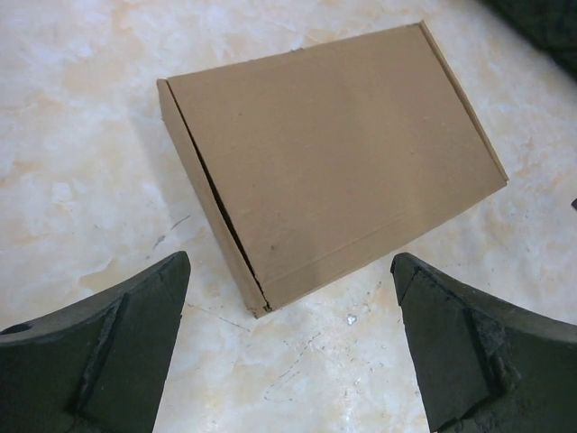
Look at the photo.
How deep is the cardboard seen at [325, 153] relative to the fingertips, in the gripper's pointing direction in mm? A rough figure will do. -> 132
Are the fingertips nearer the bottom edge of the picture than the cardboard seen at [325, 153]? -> yes
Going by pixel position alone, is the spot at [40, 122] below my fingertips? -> no
